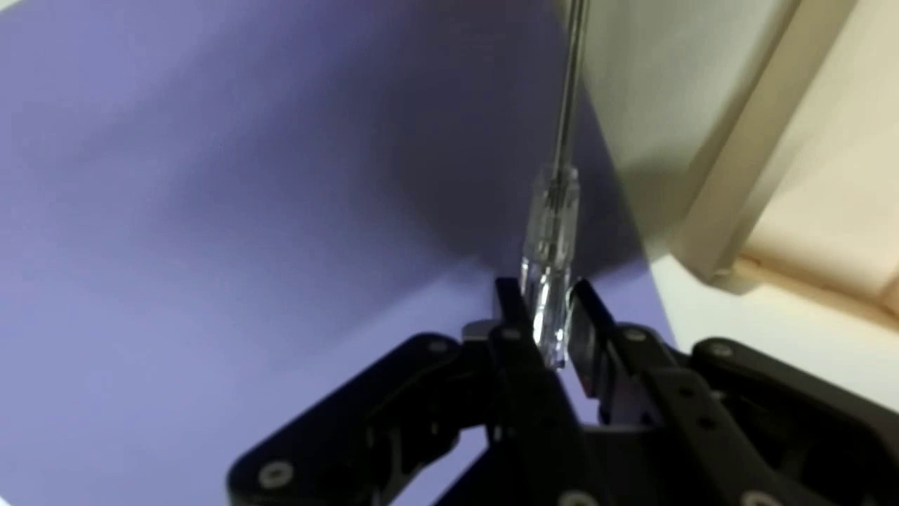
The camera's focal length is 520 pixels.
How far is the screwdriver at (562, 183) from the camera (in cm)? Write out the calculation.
Physical span: about 1.3 cm
Opposite edges: (538, 182), (580, 185)
Span in the image = sqrt((580 - 538)^2 + (185 - 182)^2) = 42 px
Distance from the camera = focal length * physical span / span in the image = 520 * 1.3 / 42 = 16.1 cm
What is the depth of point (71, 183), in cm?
15.7
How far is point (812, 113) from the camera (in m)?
0.157
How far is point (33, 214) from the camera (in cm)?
16.0
